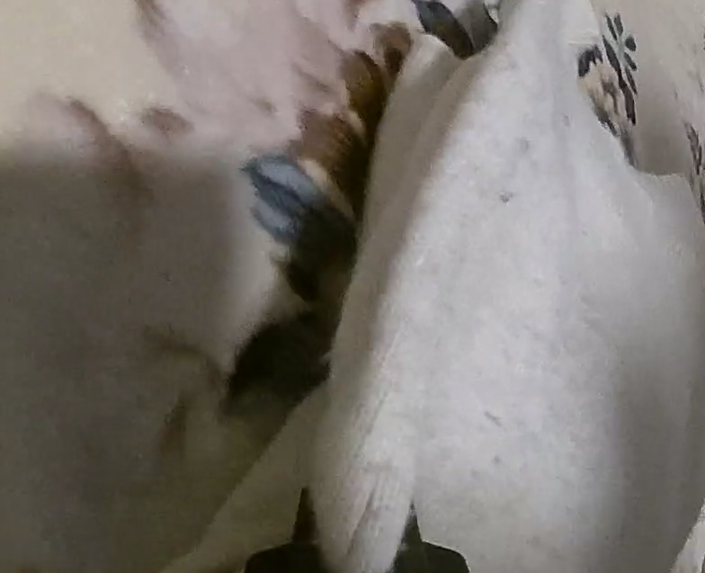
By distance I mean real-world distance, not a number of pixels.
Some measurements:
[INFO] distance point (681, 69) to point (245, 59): 42 centimeters
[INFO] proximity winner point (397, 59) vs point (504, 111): point (504, 111)
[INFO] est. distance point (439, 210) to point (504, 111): 5 centimeters
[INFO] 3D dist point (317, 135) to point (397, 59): 5 centimeters
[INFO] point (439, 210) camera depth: 13 centimeters
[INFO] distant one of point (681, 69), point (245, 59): point (681, 69)
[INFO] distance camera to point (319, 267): 15 centimeters
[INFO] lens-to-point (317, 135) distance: 15 centimeters
